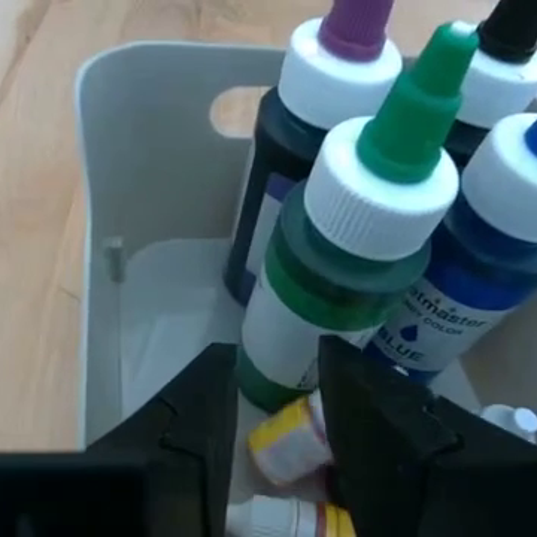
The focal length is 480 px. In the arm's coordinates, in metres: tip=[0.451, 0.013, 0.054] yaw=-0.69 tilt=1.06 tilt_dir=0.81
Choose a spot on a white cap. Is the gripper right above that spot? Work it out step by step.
White cap: at (376, 215)
Where the gripper would land: (249, 429)
Error right in the picture ≈ 0.011 m
Error up in the picture ≈ 0.008 m
Picture right, in the arm's axes = (cos(yaw), sin(yaw)) = (cos(-0.69), sin(-0.69)) = (0.771, -0.637)
Picture up, in the arm's axes = (-sin(yaw), cos(yaw)) = (0.637, 0.771)
Move = error right × picture right + error up × picture up = 0.011 × (0.771, -0.637) + 0.008 × (0.637, 0.771) = (0.014, -0.001) m
Target = tip + move = (0.451, 0.013) + (0.014, -0.001) = (0.465, 0.012) m
Length of the move = √(0.014² + (-0.001)²) = 0.014 m
Lined up (within 0.02 m)? 0.014 < 0.02, so yes
